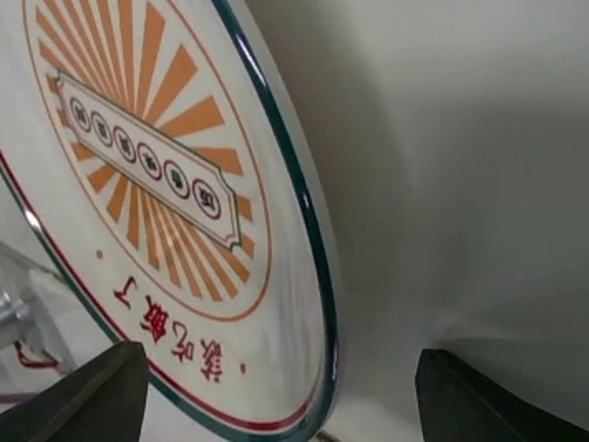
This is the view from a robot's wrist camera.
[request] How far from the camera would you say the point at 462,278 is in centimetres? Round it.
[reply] 12
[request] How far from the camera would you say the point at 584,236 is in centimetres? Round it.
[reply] 10
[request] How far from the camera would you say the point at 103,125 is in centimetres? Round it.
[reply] 20
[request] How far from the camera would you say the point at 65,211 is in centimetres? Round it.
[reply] 25
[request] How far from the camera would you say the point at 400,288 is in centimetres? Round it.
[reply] 13
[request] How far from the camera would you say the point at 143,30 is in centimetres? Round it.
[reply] 15
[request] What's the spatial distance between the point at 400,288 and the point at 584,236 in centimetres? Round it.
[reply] 5
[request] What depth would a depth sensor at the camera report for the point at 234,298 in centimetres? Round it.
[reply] 18
